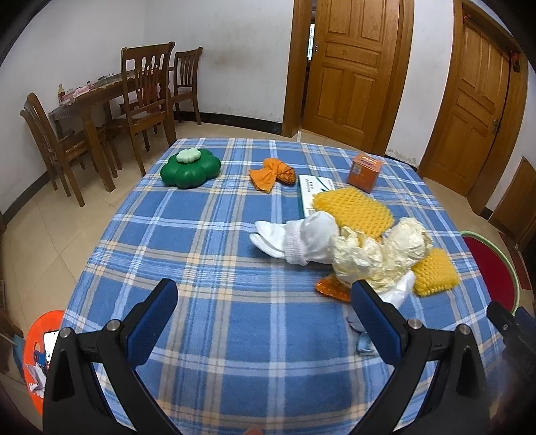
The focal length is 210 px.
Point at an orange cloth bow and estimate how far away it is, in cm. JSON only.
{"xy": [263, 178], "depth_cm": 28.8}
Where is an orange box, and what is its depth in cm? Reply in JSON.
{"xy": [365, 168], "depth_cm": 28.2}
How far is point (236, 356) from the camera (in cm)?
13.6
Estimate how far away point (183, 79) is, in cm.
173.9
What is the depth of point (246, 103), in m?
1.801
